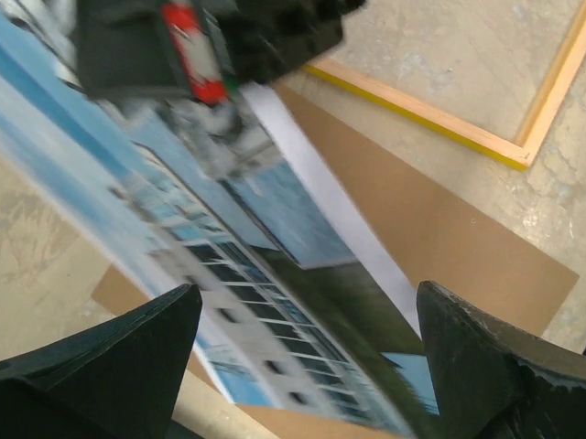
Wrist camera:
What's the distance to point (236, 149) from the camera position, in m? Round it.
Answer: 0.14
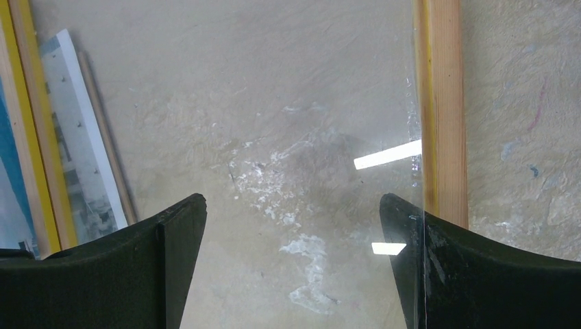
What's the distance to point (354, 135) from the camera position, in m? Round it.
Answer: 0.18
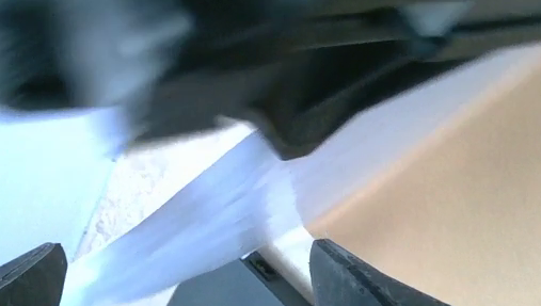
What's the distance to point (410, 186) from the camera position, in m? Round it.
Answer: 0.42
